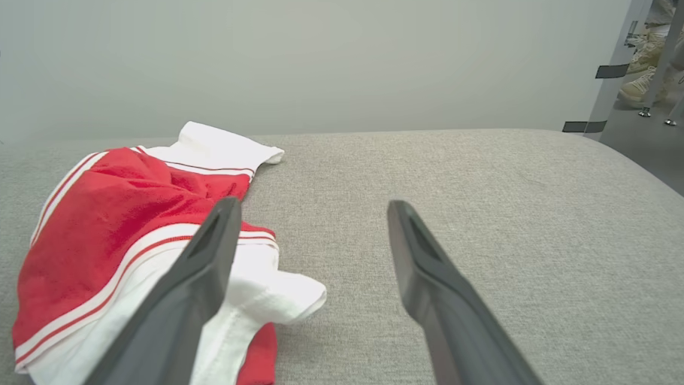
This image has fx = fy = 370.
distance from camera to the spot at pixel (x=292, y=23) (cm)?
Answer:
56.5 cm.
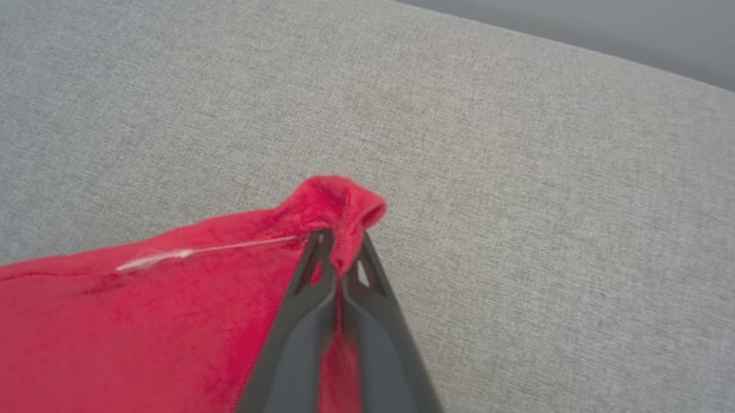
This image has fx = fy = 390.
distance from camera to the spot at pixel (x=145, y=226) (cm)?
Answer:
19.3 cm.
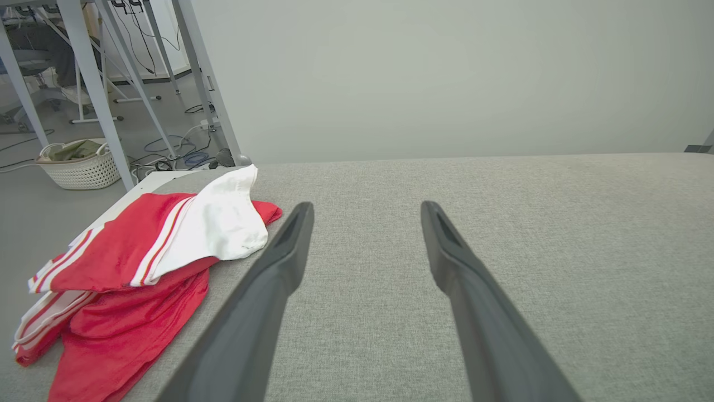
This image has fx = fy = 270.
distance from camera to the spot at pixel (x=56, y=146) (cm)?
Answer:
111.6 cm.
